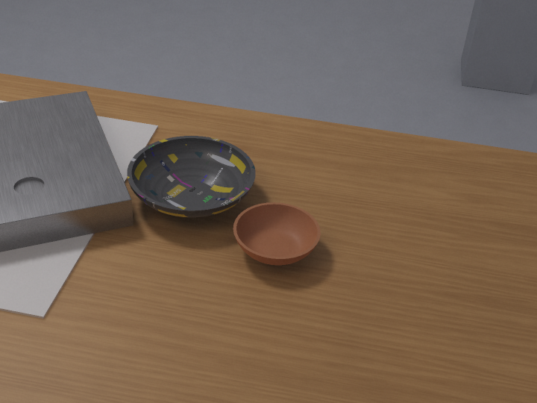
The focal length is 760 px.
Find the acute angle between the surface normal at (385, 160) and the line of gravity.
0°
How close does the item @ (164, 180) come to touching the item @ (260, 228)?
1.1 centimetres
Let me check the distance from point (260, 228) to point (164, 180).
12.5 centimetres
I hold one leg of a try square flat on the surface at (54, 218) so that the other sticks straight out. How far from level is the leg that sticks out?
1°
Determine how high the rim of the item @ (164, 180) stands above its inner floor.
3.1 centimetres
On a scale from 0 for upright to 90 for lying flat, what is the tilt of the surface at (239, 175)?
47°
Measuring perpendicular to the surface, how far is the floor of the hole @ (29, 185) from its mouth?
0.4 centimetres
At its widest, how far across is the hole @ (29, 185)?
2.9 centimetres
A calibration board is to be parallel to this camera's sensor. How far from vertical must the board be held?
38°
